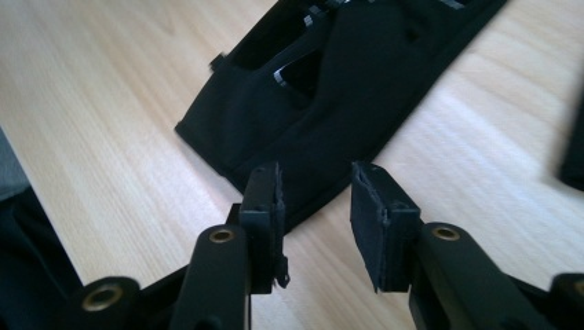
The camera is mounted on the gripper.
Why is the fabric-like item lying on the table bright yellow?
The fabric-like item on the table is actually black, not bright yellow.
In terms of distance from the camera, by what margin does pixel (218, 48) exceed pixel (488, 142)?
Around 38 mm.
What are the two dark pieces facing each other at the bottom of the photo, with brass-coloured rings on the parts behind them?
Gripper fingers
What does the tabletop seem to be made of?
It seems to be made of light-coloured wood or a wood-look laminate.
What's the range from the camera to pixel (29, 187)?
Around 210 mm.
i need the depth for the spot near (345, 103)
Around 145 mm.
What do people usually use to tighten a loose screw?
A screwdriver
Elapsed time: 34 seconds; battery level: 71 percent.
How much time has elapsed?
34 seconds have elapsed.
